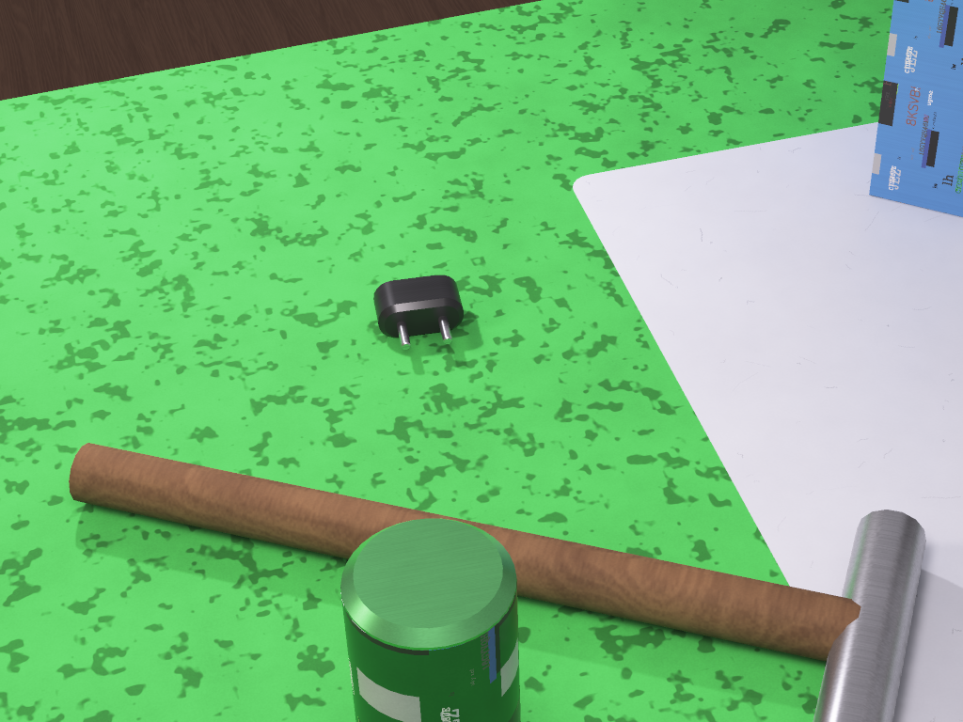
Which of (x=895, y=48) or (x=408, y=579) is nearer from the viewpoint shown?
(x=408, y=579)

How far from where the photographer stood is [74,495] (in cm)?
76.0

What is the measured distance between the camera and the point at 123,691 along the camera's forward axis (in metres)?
0.695

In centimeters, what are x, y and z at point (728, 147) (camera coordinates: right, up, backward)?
(12.8, 11.1, -96.1)

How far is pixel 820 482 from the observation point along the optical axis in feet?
2.520

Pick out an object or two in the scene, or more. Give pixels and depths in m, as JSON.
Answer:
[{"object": "hammer", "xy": [576, 571], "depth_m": 0.702}]

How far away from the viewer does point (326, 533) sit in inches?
28.64

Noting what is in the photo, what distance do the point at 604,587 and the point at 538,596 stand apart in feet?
0.091

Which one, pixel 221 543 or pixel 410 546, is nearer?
pixel 410 546

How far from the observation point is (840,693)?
651 mm

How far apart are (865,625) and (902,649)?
1.6cm

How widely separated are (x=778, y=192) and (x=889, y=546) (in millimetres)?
274

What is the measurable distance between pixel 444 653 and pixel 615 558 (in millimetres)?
177

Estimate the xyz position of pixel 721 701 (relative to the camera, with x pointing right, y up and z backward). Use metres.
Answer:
(0.089, -0.126, -0.682)

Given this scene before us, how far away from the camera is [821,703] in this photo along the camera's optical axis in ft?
2.148

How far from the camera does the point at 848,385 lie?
0.814m

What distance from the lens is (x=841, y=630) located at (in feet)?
2.220

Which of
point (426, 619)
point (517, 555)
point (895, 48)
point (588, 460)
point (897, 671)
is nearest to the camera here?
point (426, 619)
